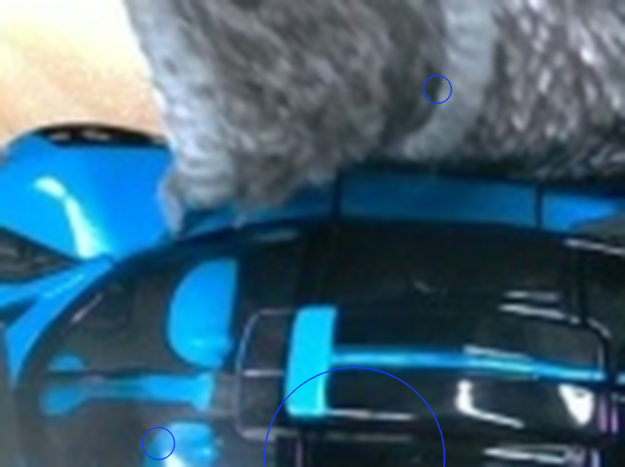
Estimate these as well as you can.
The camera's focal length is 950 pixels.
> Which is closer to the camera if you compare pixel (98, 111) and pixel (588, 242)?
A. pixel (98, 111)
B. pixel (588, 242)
B
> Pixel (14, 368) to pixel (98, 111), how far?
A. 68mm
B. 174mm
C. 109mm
A
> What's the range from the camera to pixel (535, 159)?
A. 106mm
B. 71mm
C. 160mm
A
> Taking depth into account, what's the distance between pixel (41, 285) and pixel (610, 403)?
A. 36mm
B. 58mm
B
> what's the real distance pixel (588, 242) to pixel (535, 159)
12mm
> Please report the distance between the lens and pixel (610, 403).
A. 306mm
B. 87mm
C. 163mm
B
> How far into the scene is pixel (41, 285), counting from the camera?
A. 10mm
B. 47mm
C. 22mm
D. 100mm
D
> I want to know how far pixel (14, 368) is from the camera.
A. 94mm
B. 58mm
A
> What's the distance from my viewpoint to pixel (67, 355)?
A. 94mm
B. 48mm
A
